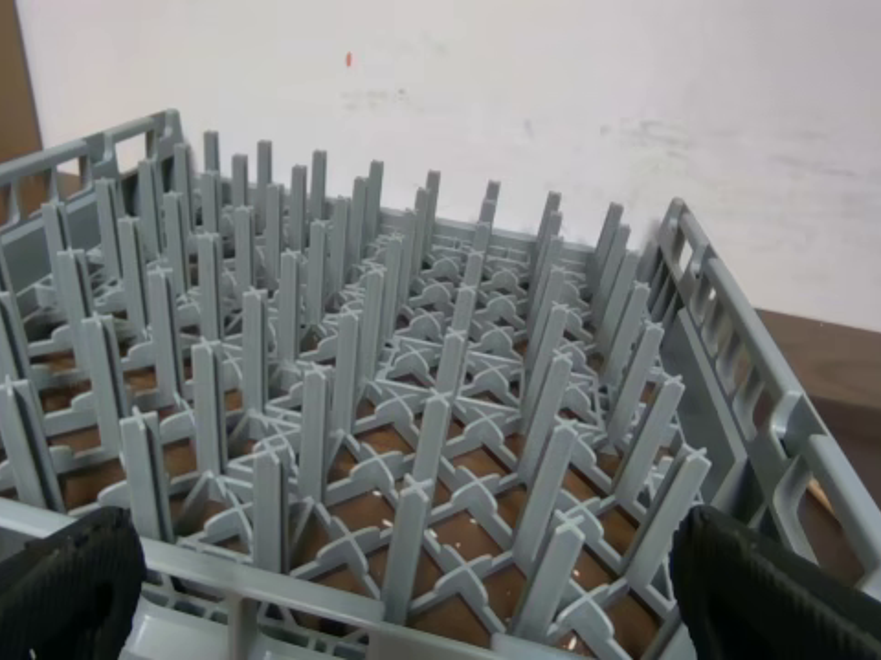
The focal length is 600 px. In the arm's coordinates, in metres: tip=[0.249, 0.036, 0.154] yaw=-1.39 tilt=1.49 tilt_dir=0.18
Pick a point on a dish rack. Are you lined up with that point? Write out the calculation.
Dish rack: pixel (408, 411)
Going straight down, the gripper lands: below the picture
Gap right in the picture ~ 0.023 m
Gap up in the picture ~ 0.212 m
Picture right, in the arm's axes = (cos(yaw), sin(yaw)) = (cos(-1.39), sin(-1.39)) = (0.180, -0.984)
Picture up, in the arm's axes = (-sin(yaw), cos(yaw)) = (0.984, 0.180)
Move = gap right * picture right + gap up * picture up = 0.023 * (0.180, -0.984) + 0.212 * (0.984, 0.180) = (0.213, 0.016) m
Target = tip + move = (0.249, 0.036) + (0.213, 0.016) = (0.462, 0.052) m
Length of the move = sqrt(0.213**2 + 0.016**2) = 0.214 m
Lined up (within 0.02 m)? 0.214 >= 0.02, so no
